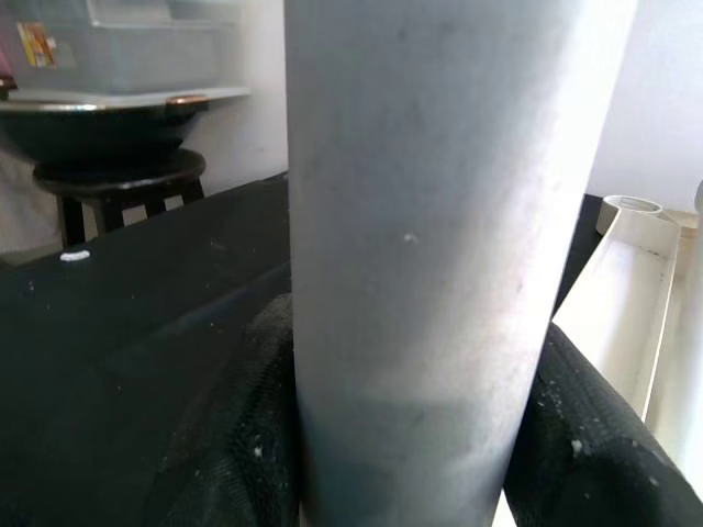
Do you think the point at (10, 366) or the leg at pixel (439, 220) is closer to the camera?
the leg at pixel (439, 220)
Can you measure the point at (516, 187) to the leg at pixel (439, 220)?
1.0 cm
Which is closest to the camera between the point at (233, 23) and the point at (87, 390)?
the point at (87, 390)
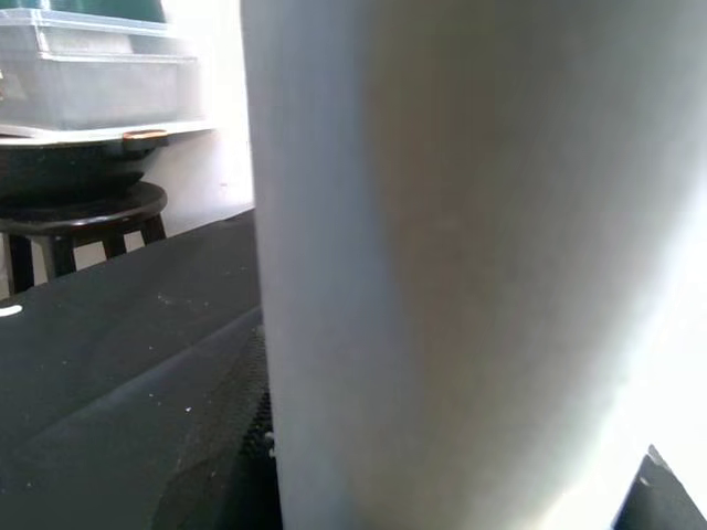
Do you think the point at (87, 72) or the point at (261, 458) is closer to the camera?
the point at (261, 458)
Can you measure the leg at pixel (442, 266) to the point at (261, 458)?
4.0 cm
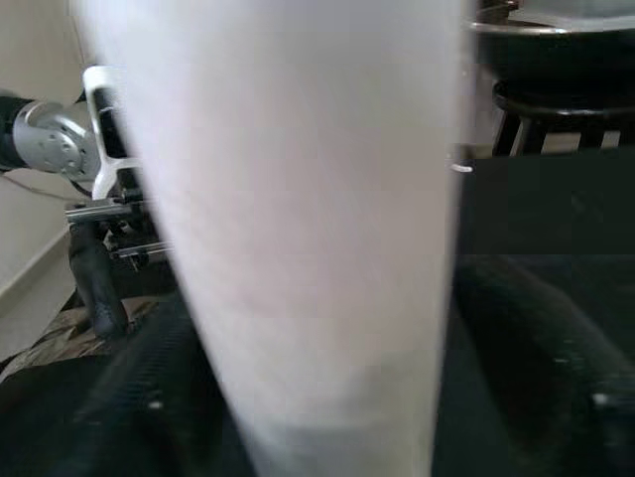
Do you think the point at (98, 181) or the point at (279, 284) is closer to the camera?
the point at (279, 284)
Can you measure the point at (526, 446) to the point at (307, 401)?
3.5 cm
